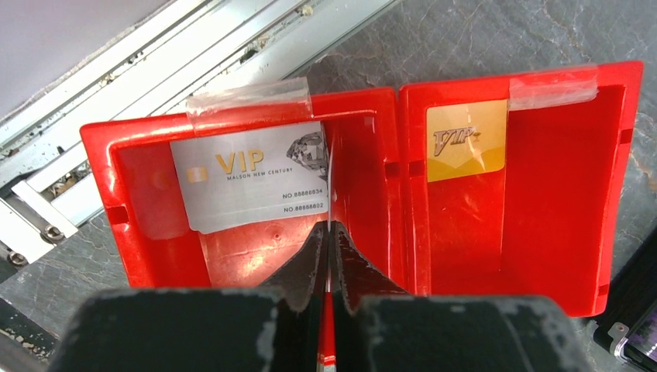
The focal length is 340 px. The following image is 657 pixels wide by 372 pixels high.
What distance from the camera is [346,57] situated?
20.3 centimetres

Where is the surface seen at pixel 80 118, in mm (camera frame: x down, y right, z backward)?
(-47, -172, -225)

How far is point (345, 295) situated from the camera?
0.072m

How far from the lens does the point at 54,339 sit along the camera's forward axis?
235 millimetres

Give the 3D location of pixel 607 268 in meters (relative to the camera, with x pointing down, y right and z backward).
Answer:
(0.045, 0.151, -0.184)

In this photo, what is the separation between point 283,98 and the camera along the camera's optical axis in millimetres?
128

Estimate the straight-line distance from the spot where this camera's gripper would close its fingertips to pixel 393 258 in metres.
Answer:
0.033

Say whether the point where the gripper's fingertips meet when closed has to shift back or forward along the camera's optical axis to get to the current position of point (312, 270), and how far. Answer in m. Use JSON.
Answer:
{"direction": "back", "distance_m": 0.059}

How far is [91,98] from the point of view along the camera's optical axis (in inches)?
8.85

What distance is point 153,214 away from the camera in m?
0.148

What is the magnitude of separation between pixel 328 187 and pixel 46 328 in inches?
8.04

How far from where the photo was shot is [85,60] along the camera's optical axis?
0.719 ft

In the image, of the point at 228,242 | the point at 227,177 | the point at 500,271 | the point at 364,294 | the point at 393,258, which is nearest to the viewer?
the point at 364,294

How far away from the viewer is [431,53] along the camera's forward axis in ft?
0.694

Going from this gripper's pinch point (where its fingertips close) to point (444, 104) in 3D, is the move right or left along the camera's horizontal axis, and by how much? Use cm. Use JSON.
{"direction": "right", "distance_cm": 4.8}

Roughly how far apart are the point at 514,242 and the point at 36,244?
32.6 centimetres

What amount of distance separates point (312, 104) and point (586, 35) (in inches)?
8.56

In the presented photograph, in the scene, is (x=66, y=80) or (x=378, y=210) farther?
(x=66, y=80)

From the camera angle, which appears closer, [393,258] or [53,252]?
[393,258]

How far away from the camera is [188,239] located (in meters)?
0.194

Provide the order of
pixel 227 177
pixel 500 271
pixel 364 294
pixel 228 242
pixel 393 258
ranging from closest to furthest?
pixel 364 294
pixel 393 258
pixel 227 177
pixel 228 242
pixel 500 271

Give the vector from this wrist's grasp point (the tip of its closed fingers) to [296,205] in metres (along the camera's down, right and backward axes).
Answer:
(-0.007, -0.022, -0.062)

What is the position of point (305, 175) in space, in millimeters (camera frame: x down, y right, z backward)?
(-7, -17, -206)

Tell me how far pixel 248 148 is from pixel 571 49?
0.227 m

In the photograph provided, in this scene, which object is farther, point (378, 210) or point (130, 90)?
point (130, 90)

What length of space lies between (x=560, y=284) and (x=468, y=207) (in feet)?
0.239

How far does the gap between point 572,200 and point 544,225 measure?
0.029m
